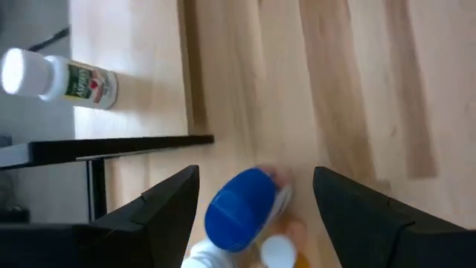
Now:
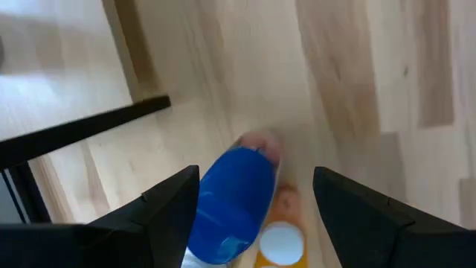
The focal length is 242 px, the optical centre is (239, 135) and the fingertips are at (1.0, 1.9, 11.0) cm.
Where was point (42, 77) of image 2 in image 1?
[134, 113]
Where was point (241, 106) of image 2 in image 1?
[265, 147]
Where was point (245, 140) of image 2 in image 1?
[261, 166]
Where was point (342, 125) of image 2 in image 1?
[343, 169]
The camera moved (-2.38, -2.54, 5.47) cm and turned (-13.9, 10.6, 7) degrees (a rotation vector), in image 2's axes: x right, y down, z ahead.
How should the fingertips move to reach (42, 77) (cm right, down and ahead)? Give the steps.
Match in image 1: (134, 113)
Lens distortion: small, but the shift is too small to rely on once the turn is undone
Depth by eye ~ 17.6 cm
Right of the camera ~ -14.6 cm
Down from the camera ~ -4.3 cm
Offset = (right, down, depth) - fingertips = (-14.6, -4.3, 17.6) - (1.0, 1.9, 11.0) = (-15.6, -6.2, 6.6) cm
Would the fingertips close on that exact spot? no
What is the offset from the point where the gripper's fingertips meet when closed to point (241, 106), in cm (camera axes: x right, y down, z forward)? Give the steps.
Match in image 1: (265, 147)
Lens distortion: small
With the camera's turn undone = (265, 147) rotated by (13.9, -10.6, -7) degrees = (218, 87)
Disparity in x = 218 - 241 = -23 px
Pixels from centre = 218 - 239 = -21 px
Depth = (focal length * move right - pixels from centre * move ahead) / disparity = (242 * (-2.38) - (-21) * 5.47) / (-23) = (-575.96 - (-114.87)) / (-23) = -461.09 / (-23) = 20.0 cm
Right of the camera = (x - centre x) * depth / focal length = (241 - 239) * 20.0 / 242 = 0.2 cm
Down from the camera = (y - centre y) * depth / focal length = (106 - 135) * 20.0 / 242 = -2.4 cm
Offset = (right, down, depth) - fingertips = (0.2, -2.4, 20.0) - (1.0, 1.9, 11.0) = (-0.8, -4.3, 9.0) cm
Would the fingertips close on that exact spot? no
